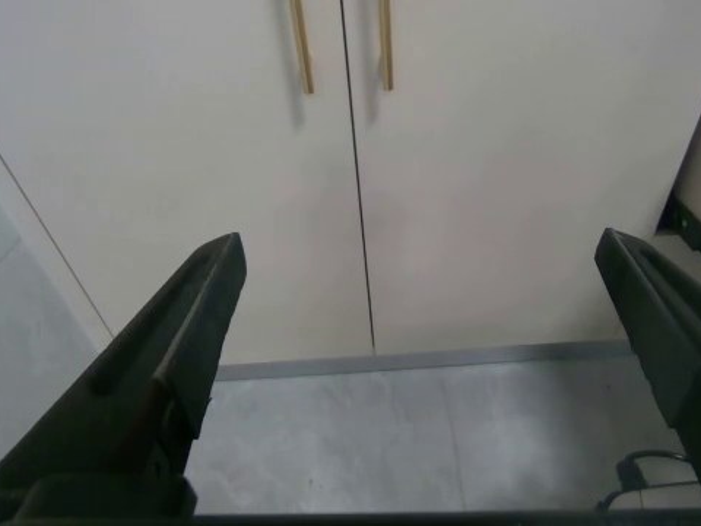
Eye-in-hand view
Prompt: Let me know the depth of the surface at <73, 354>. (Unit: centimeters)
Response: 72.5 cm

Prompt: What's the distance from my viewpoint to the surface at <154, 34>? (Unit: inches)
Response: 18.9 in

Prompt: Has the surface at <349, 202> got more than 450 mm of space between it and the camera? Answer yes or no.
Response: Yes

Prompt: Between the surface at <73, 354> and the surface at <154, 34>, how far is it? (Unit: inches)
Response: 19.1 in

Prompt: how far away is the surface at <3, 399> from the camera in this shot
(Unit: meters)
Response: 0.599 m

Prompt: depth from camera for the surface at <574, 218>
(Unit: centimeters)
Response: 61.7 cm

